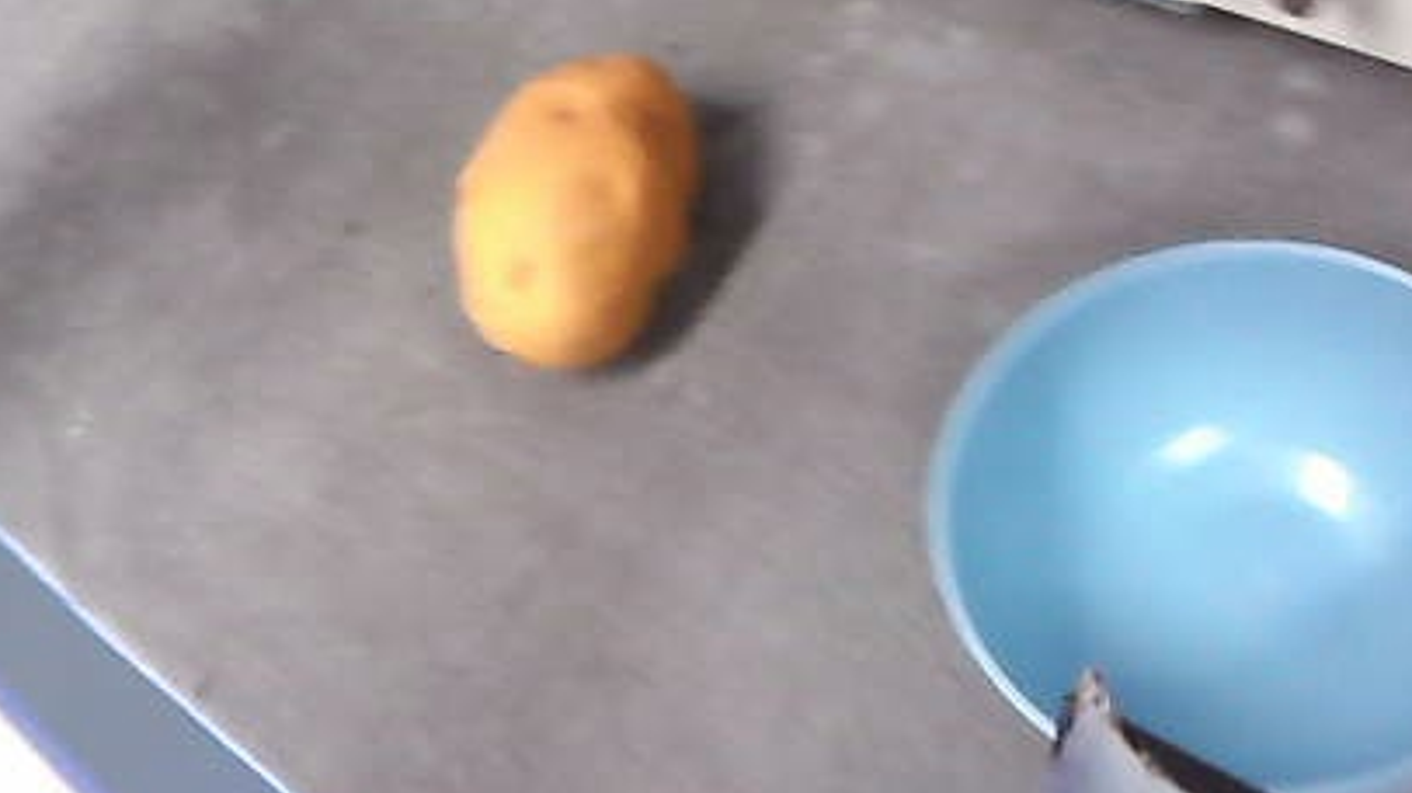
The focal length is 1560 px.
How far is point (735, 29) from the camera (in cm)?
49.5
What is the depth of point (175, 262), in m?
0.556
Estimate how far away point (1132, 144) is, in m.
0.423
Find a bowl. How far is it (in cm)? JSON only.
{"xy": [1257, 509], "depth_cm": 36.9}
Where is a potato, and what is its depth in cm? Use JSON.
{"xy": [579, 213], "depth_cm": 42.3}
